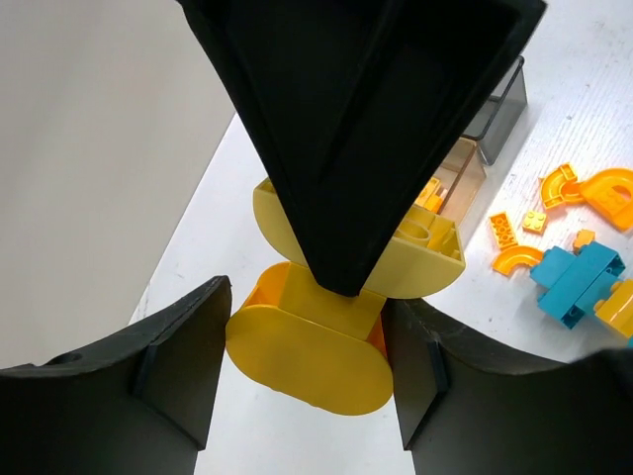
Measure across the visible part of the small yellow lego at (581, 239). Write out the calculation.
True span ≈ 1.8 cm
Opposite edges: (573, 246), (592, 231)
Apparent span = √((592 − 573)² + (246 − 231)²) = 24 px
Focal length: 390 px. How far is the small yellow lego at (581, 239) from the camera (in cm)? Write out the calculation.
Depth = focal length × true span / apparent span = 390 × 1.8 / 24 = 29.2 cm
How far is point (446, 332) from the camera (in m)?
0.089
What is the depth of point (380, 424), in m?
0.370
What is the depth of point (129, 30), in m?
0.466
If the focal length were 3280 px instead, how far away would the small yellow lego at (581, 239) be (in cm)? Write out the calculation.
Depth = focal length × true span / apparent span = 3280 × 1.8 / 24 = 246.0 cm
